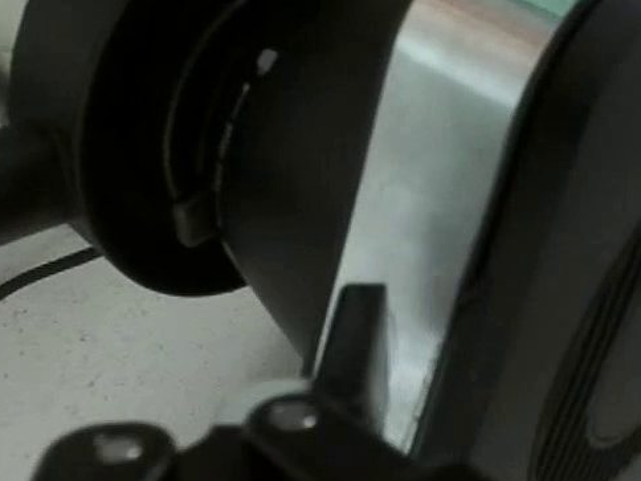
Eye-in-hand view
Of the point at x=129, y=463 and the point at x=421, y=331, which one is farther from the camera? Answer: the point at x=421, y=331
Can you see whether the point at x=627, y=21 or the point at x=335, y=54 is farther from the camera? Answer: the point at x=335, y=54
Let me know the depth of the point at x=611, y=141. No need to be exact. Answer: 15 cm
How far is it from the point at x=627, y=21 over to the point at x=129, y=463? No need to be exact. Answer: 10 cm
